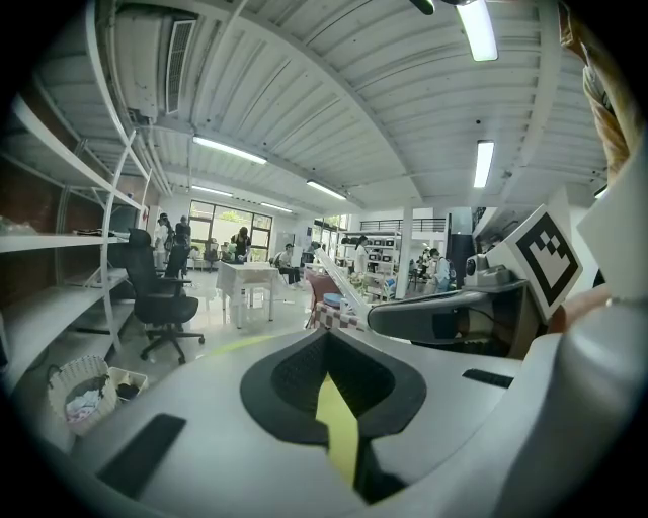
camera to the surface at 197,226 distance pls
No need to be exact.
Depth: 4.4 meters.
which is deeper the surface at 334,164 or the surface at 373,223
The surface at 373,223 is further.
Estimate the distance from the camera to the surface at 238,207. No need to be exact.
Roughly 4.8 meters.
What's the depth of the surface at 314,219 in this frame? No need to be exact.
It's about 5.2 meters away.
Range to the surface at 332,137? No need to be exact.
Estimated at 2.1 meters.
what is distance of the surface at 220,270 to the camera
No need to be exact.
Around 2.1 meters.
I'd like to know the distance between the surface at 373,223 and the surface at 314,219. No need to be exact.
2.2 meters or so.
